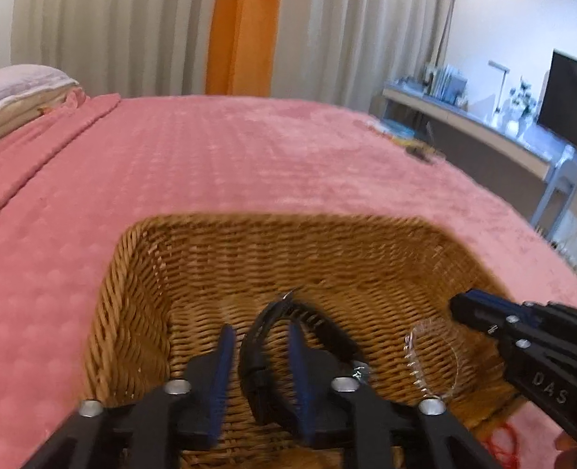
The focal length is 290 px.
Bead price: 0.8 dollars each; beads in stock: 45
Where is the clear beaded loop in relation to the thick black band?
The clear beaded loop is next to the thick black band, to its right.
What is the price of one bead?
0.8 dollars
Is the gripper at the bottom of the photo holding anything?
No, nothing can be seen held between its fingers.
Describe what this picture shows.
A black gripper reaches toward a wicker basket with a black band and a clear beaded loop in it, on a bed with a pink cover, with a desk and curtains in the background.
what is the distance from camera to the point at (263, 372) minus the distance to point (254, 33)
-52.3 inches
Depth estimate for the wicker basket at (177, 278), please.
7.8 inches
